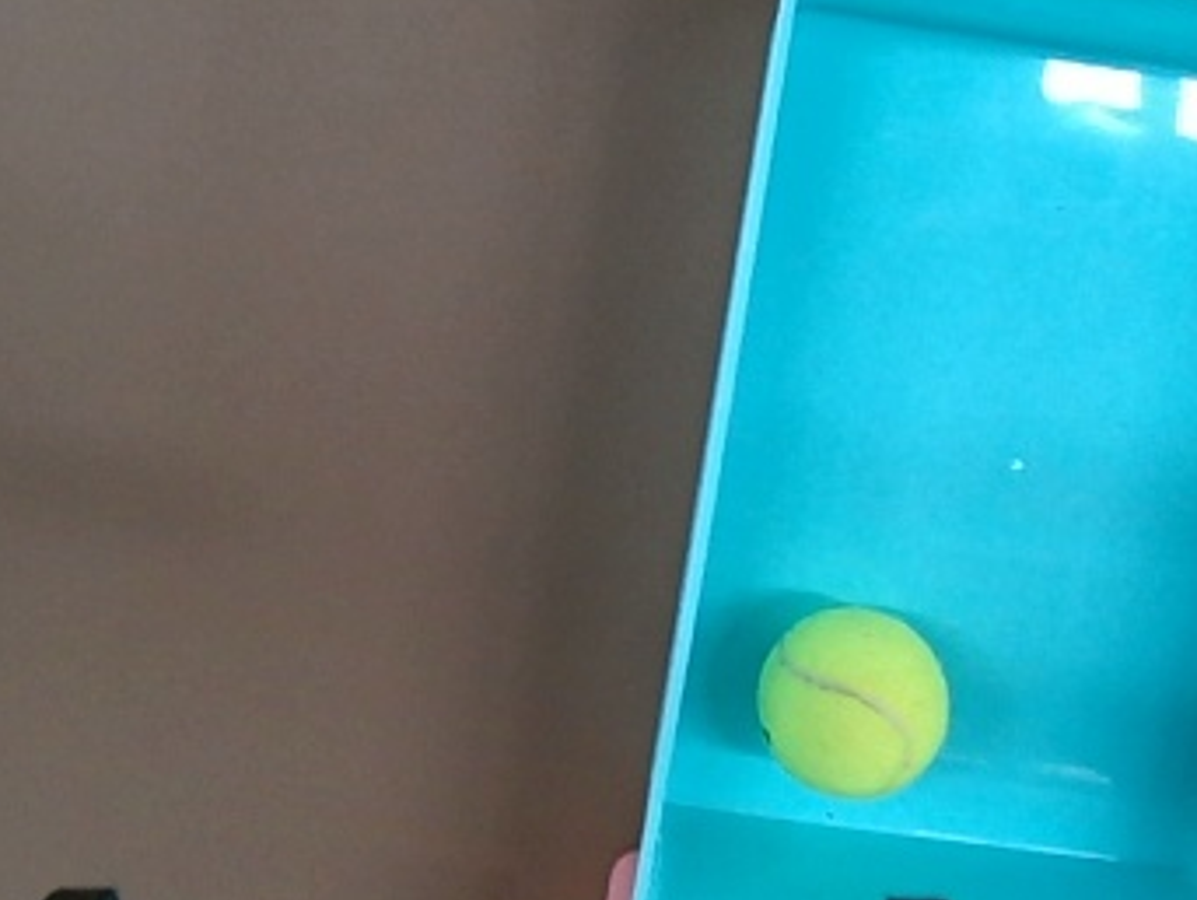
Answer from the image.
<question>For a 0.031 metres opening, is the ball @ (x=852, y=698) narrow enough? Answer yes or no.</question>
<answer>No.</answer>
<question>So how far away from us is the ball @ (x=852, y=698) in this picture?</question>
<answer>45.1 centimetres.</answer>
